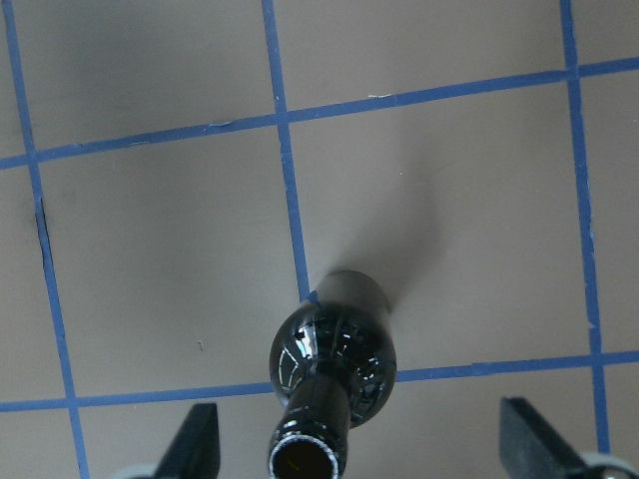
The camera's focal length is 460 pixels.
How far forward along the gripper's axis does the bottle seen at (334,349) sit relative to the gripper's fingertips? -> Around 7.5 centimeters
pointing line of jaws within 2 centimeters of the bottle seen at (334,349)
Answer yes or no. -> Yes
